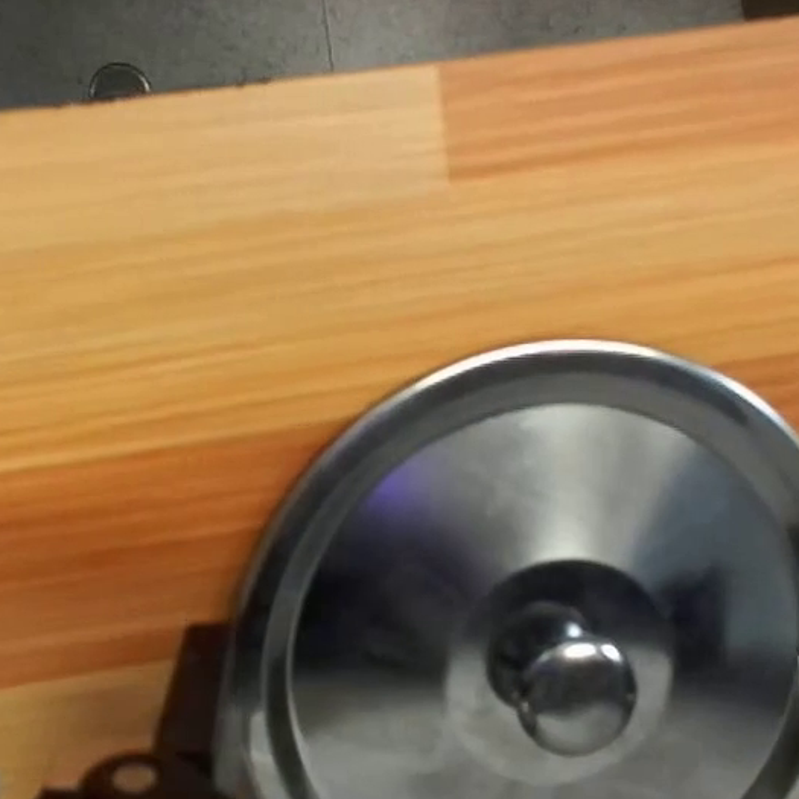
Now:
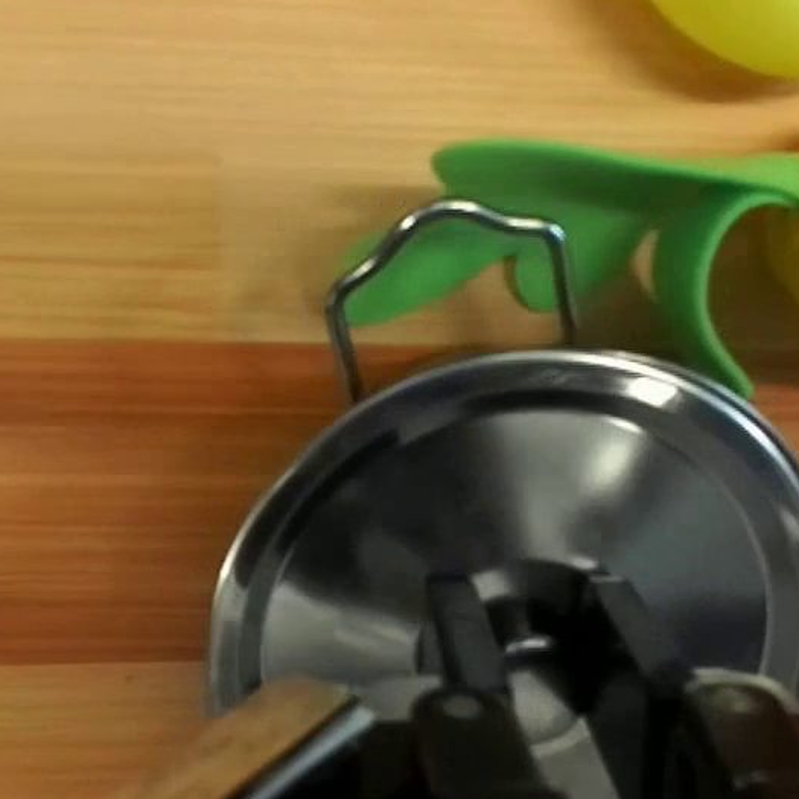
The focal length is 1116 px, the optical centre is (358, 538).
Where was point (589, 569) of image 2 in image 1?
moved
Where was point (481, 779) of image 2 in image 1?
on the gripper
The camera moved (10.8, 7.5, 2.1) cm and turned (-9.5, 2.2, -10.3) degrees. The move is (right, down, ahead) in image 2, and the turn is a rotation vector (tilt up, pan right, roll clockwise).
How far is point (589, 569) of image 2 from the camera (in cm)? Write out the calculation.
In image 1: it moved, so can't triangulate
Depth ≈ 17.3 cm
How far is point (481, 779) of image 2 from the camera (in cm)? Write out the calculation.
In image 1: it moves with the camera, so can't triangulate
Depth ≈ 10.8 cm
